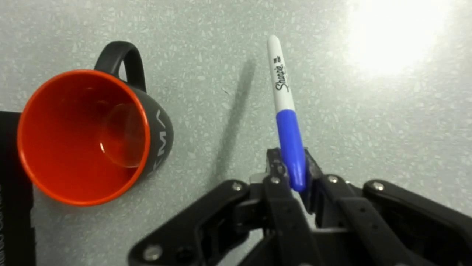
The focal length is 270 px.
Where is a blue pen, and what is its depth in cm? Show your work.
Location: (285, 111)
Opposite edges: (276, 115), (295, 112)
Size in pixels = sqrt((295 - 276)^2 + (115 - 112)^2) = 19 px
Real size ≈ 1.1 cm
Distance = focal length * real size / size in pixels = 270 * 1.1 / 19 = 15.6 cm
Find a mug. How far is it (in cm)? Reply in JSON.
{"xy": [89, 137], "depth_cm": 23.2}
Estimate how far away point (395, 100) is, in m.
0.24
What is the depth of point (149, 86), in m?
0.26
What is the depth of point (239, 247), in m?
0.25
